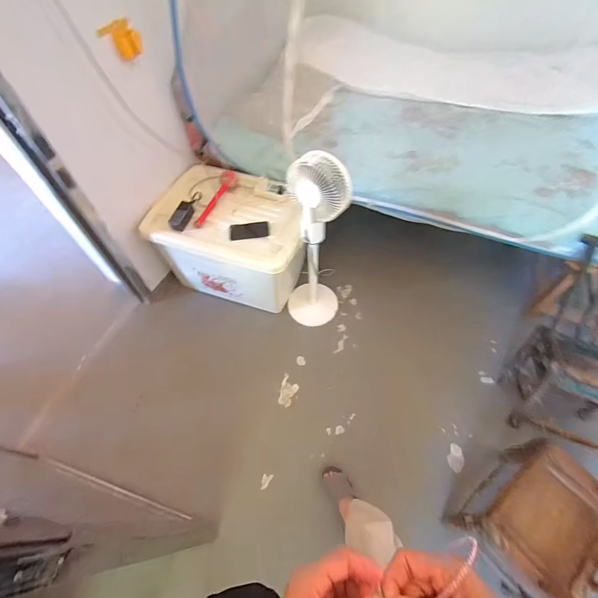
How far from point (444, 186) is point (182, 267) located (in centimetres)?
124.0

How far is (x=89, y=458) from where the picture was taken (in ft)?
3.641

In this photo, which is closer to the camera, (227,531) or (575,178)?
(227,531)

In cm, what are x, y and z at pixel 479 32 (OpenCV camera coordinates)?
(101.8, -150.6, 182.2)

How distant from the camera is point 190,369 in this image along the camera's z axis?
150.7 centimetres

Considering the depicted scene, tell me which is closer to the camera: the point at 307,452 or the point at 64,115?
the point at 64,115

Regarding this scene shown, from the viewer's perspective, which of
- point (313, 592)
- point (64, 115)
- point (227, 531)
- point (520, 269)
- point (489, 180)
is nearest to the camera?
point (313, 592)

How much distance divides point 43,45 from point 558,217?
183.1cm

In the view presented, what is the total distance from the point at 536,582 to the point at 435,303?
102.0cm

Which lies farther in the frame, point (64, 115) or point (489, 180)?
point (489, 180)

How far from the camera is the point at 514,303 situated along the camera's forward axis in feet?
5.143

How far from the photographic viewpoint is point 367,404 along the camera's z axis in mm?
1511

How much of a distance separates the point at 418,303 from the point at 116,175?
1.417m

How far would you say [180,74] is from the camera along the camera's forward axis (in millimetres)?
1190

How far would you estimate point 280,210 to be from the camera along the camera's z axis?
1435 mm

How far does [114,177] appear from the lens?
3.970 ft

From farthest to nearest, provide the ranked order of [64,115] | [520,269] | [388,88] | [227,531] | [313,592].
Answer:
[388,88] → [520,269] → [227,531] → [64,115] → [313,592]

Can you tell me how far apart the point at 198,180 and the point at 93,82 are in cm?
50.8

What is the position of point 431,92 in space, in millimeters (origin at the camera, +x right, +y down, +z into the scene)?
(885, -1377, 2148)

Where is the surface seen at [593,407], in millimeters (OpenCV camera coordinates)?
(1192, 442, 1304)

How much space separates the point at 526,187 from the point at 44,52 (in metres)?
1.732

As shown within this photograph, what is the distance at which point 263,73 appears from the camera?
4.694 ft

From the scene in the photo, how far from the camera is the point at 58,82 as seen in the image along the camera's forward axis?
0.951 m
